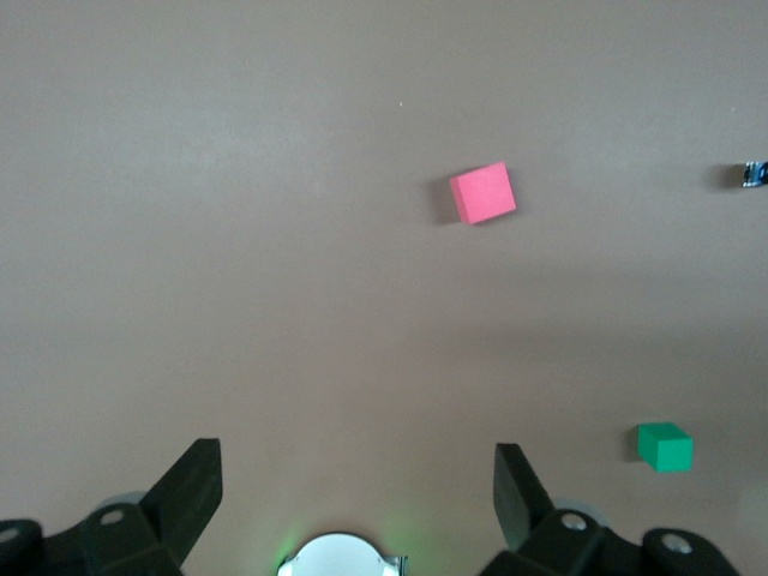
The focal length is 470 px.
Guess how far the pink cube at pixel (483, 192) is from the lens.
56.4 cm

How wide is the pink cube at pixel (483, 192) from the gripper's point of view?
6.7 cm

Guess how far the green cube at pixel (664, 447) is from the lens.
64.8 cm

